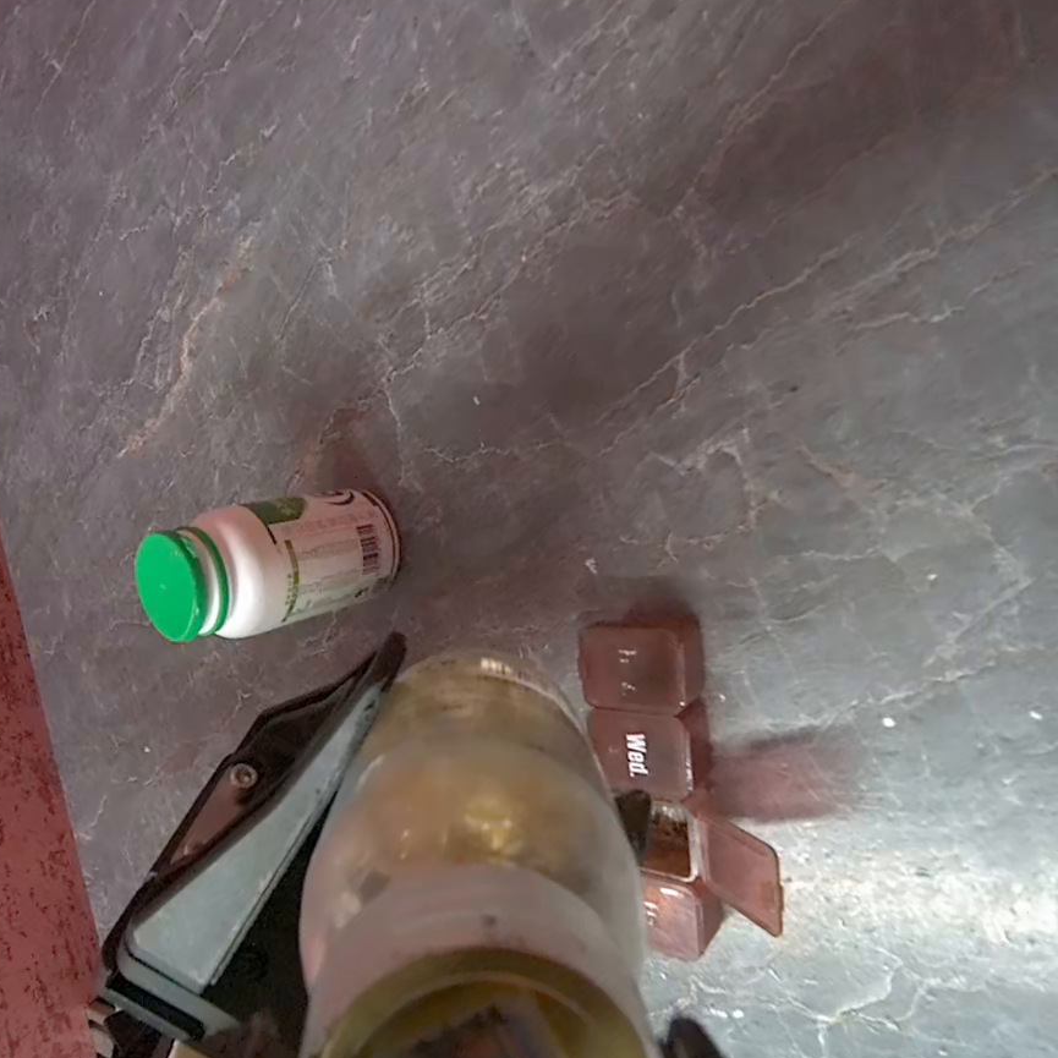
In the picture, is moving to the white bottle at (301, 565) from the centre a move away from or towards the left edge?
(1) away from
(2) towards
(2)

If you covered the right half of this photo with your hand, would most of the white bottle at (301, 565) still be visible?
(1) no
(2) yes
(2)

